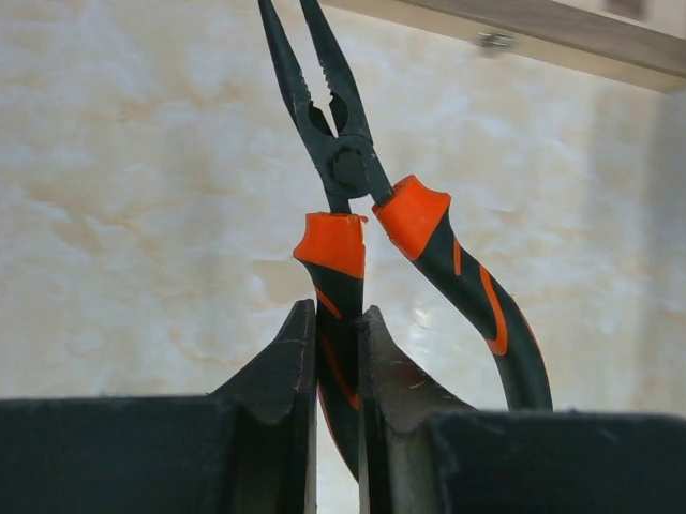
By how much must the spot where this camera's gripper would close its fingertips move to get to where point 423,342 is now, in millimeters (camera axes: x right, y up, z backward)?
(51, -33, -135)

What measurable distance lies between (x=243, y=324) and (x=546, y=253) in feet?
0.645

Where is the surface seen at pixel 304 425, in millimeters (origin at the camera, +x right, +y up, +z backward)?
(-6, -25, -68)

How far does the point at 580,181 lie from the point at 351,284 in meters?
0.243

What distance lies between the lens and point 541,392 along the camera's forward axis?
146 mm

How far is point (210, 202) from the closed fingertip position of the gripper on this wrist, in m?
0.139

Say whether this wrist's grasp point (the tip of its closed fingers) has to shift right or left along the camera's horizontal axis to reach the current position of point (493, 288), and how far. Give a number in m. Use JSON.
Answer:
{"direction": "right", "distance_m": 0.046}

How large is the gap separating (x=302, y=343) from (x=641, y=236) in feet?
0.989

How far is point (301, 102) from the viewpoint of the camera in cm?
11.9

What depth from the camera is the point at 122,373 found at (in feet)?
0.810

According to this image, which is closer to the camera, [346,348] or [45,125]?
[346,348]

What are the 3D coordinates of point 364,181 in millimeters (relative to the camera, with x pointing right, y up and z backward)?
(6, 20, -125)

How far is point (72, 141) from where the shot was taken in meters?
0.243

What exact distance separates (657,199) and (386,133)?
0.652 feet

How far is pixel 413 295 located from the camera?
282mm

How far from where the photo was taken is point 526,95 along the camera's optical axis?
29.9 centimetres

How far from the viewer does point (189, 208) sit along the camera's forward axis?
255 millimetres

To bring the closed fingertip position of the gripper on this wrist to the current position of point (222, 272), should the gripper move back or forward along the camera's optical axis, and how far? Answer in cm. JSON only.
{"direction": "forward", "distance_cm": 10.9}

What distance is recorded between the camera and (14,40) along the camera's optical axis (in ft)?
0.778

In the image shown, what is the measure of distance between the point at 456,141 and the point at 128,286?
0.689 ft

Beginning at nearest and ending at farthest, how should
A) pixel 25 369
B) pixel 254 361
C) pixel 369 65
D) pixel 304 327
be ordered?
pixel 254 361, pixel 304 327, pixel 25 369, pixel 369 65

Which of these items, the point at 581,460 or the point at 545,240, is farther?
the point at 545,240

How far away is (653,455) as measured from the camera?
0.031 m

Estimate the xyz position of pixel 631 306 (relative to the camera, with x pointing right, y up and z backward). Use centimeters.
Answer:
(19.7, -3.4, -31.5)

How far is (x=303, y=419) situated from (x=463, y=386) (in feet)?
0.793

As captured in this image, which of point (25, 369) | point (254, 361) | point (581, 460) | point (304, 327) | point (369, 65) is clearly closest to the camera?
point (581, 460)

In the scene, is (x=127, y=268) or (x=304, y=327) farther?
(x=127, y=268)
